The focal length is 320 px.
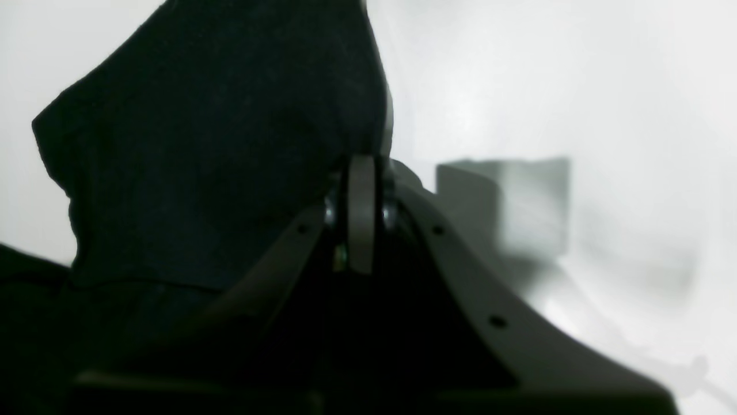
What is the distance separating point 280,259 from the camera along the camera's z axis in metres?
0.08

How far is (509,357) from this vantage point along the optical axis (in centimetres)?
5.0

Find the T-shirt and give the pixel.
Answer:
(219, 144)

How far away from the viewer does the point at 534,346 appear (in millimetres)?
52
